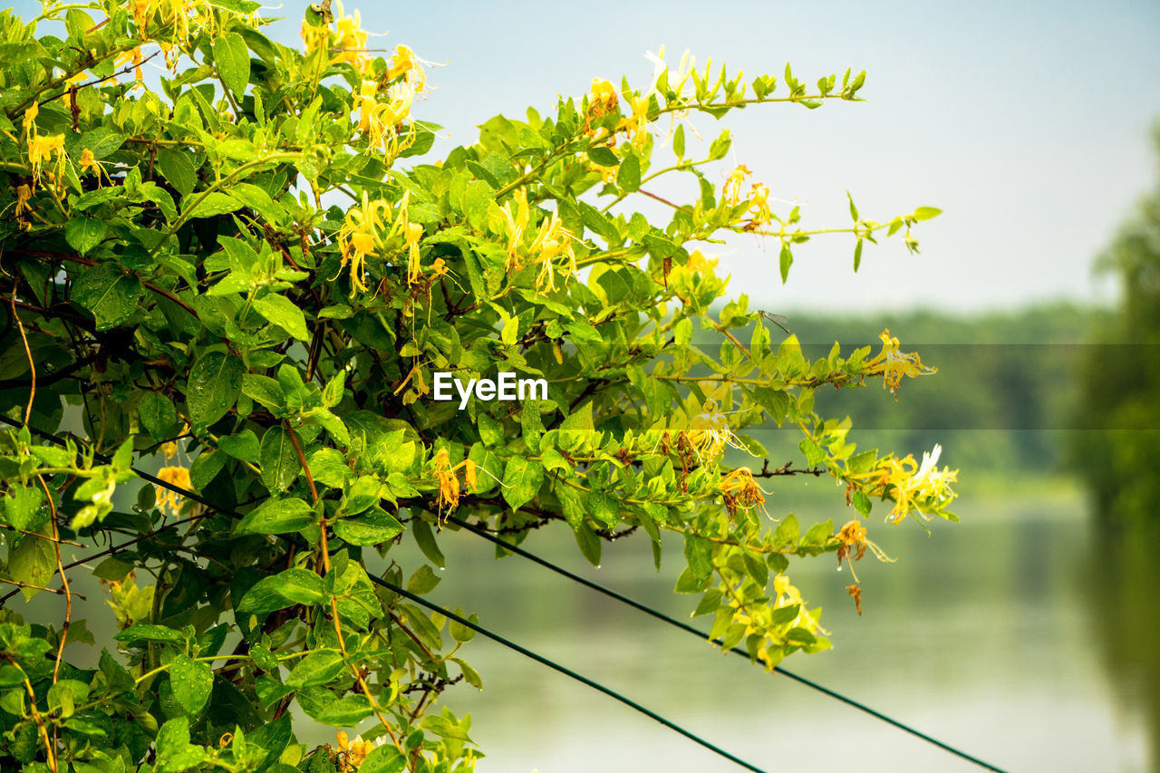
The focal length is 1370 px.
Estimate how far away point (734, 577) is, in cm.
108.5
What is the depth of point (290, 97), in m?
1.000
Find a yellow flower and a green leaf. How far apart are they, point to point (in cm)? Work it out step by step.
Yellow flower: at (362, 236), depth ≈ 82.0 cm
Green leaf: at (283, 592), depth ≈ 79.4 cm
Offset across the image ≈ 21.4 cm
Depth offset = 82.0 - 79.4 = 2.6 cm
Straight-line distance = √(offset across the image² + depth offset²) = √(21.4² + 2.6²) = 21.6 cm
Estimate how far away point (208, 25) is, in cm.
90.0
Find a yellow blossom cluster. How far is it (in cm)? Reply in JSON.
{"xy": [539, 244], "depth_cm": 87.4}
